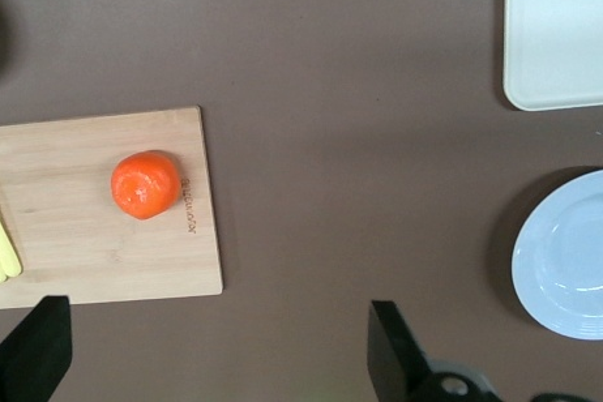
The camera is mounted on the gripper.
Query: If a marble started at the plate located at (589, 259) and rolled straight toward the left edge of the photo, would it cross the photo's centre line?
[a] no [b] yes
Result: b
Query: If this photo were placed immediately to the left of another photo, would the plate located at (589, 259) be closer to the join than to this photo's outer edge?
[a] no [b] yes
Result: b
